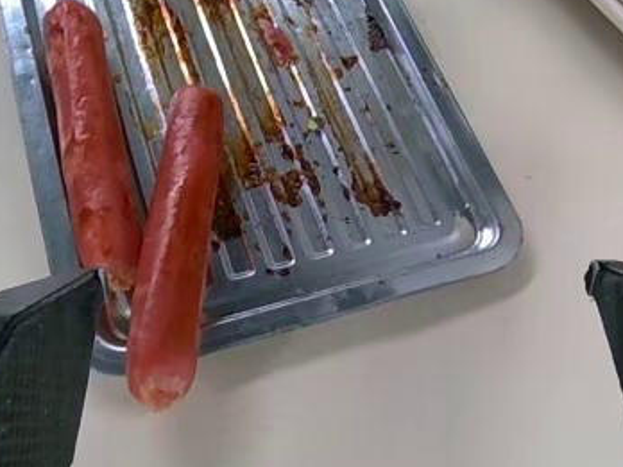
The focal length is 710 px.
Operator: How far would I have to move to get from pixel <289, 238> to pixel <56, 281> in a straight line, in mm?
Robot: About 136 millimeters.
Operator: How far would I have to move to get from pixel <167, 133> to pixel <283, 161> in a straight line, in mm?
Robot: About 41 millimeters.
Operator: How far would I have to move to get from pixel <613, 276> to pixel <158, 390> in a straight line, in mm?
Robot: About 116 millimeters.
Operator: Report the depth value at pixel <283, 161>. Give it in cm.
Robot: Roughly 24.2 centimeters.
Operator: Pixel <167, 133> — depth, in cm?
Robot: Close to 22.3 centimeters.
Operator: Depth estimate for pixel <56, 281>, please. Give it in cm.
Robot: It's 9.2 centimeters away.
